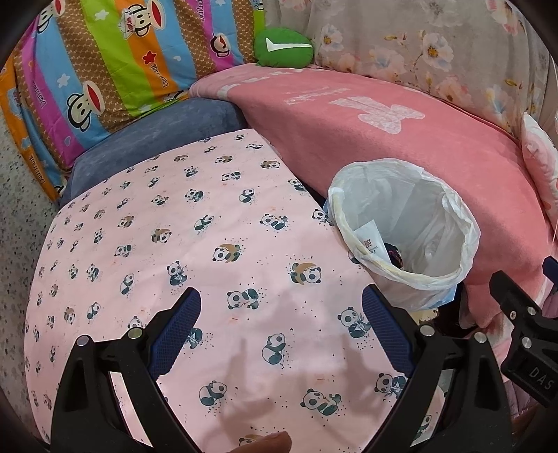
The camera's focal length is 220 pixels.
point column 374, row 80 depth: 768 millimetres
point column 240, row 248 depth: 269 millimetres
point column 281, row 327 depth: 202 millimetres
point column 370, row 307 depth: 103 millimetres
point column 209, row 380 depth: 165 millimetres
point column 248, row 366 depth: 176 millimetres
